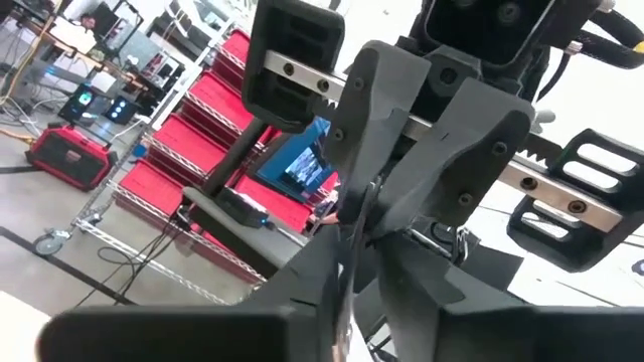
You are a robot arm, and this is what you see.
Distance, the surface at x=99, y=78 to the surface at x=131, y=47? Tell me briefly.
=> Around 0.52 metres.
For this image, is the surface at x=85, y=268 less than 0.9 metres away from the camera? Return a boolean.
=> false
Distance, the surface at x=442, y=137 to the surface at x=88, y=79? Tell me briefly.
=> Roughly 4.66 metres in a straight line.
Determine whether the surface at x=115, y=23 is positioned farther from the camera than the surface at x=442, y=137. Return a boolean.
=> true
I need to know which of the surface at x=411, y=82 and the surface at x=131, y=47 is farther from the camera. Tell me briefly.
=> Farther: the surface at x=131, y=47
